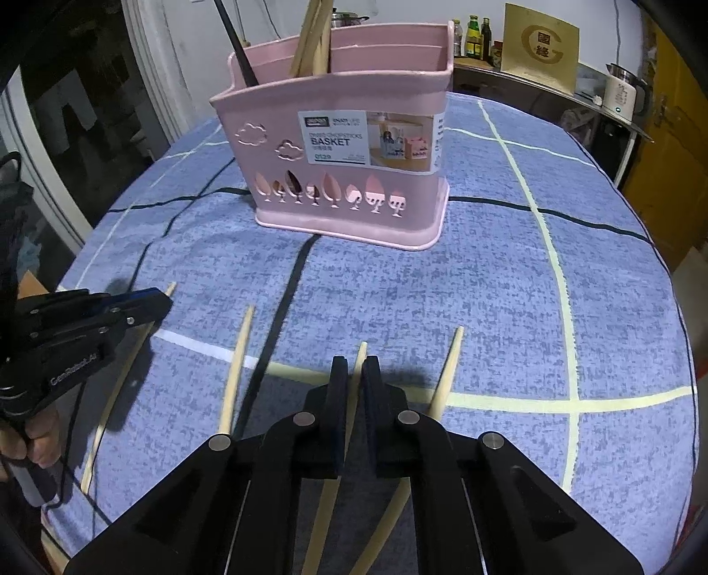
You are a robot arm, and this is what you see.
Input: Who's farther from the camera here, the surface at (286, 168) or the surface at (307, 220)?
Output: surface at (307, 220)
Input: In terms of distance to the camera, which is greater: the surface at (399, 346) or the surface at (485, 212)?
Output: surface at (485, 212)
Input: Would you say the surface at (488, 194) or the surface at (370, 290) is farther from the camera?
Output: surface at (488, 194)
Input: Along the viewing direction, how far away is the surface at (317, 245) in metres? Just the number.
Output: 0.177
Input: Straight-line distance, the surface at (485, 212) to the surface at (370, 290) in metres? Just the number.
Output: 0.112
